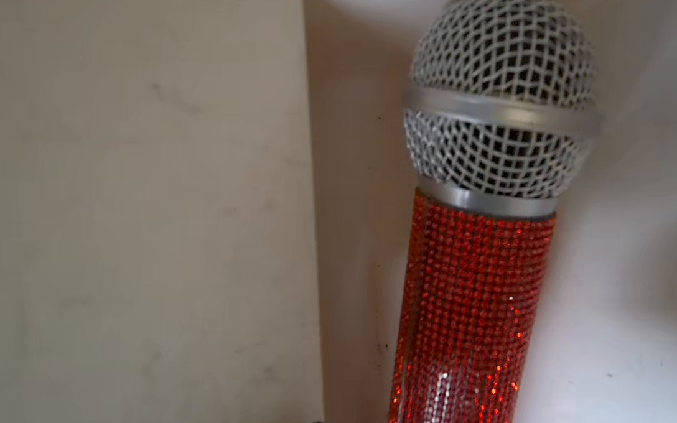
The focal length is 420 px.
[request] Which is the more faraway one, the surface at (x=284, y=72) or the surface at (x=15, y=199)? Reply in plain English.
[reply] The surface at (x=284, y=72) is further away.
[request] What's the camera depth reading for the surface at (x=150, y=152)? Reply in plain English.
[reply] Looks like 9.1 cm.
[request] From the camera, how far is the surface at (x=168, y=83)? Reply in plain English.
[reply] Maybe 9.2 cm.
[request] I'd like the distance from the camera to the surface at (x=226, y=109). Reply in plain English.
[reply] It's about 10.1 cm away.
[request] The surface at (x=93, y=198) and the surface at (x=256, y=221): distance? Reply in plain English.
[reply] They're about 3.1 cm apart.
